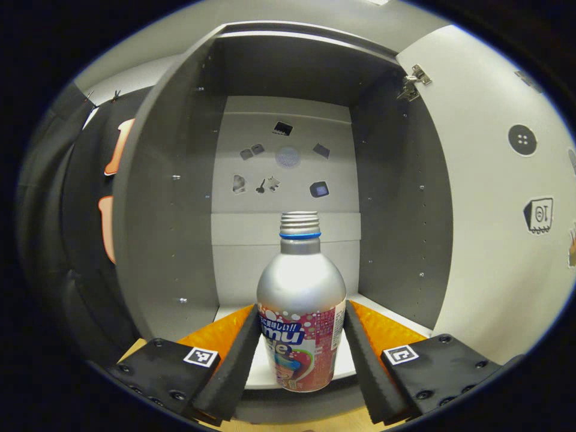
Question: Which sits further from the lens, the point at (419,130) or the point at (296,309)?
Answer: The point at (419,130).

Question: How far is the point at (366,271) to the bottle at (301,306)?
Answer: 39.3 cm.

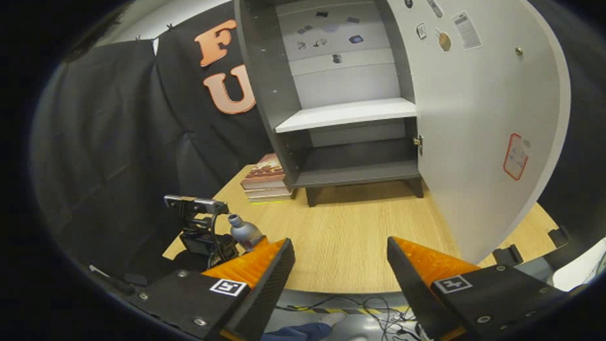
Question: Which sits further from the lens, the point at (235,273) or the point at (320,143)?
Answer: The point at (320,143).

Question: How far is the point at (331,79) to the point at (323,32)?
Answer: 24.4 cm.

